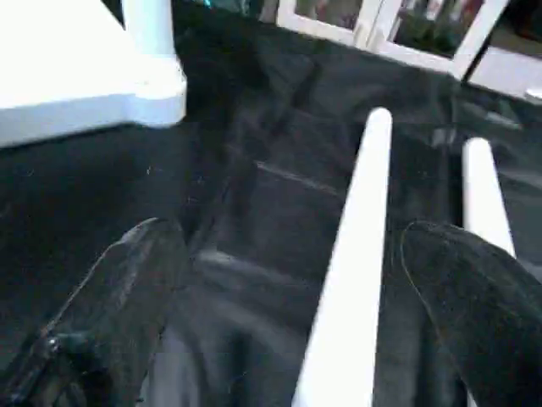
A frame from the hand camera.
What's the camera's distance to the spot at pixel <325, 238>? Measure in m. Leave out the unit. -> 0.254
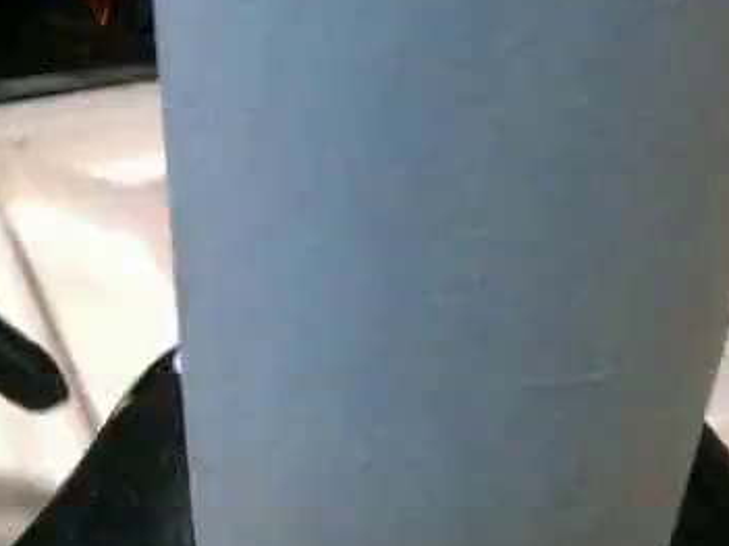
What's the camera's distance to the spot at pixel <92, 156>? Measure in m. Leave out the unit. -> 0.460
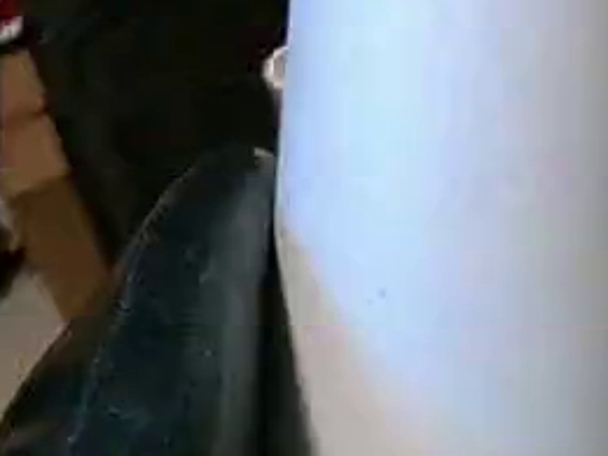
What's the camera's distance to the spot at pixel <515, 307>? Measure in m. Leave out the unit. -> 0.086
